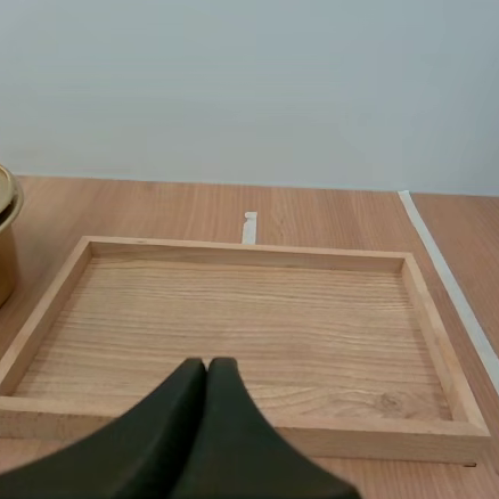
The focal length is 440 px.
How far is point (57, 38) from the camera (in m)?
0.396
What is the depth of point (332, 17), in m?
0.379
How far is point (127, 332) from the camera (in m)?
0.285
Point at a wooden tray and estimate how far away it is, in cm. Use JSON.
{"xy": [336, 336], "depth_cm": 28.8}
